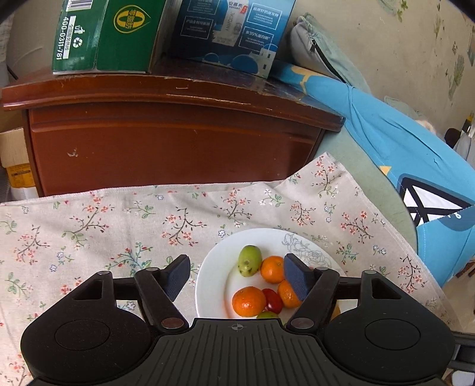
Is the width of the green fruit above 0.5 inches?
yep
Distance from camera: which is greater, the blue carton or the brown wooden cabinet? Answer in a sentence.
Between the blue carton and the brown wooden cabinet, the greater distance from the camera belongs to the blue carton.
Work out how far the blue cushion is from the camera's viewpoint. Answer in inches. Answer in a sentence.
The blue cushion appears at a camera distance of 8.8 inches.
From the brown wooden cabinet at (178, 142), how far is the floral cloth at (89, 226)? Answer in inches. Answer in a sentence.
The real-world distance between the brown wooden cabinet and the floral cloth is approximately 6.1 inches.
